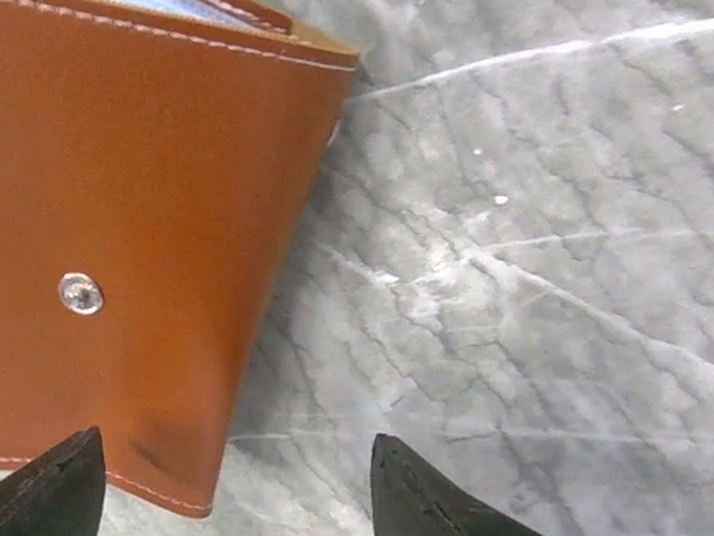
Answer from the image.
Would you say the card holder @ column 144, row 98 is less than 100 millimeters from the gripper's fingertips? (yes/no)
Yes.
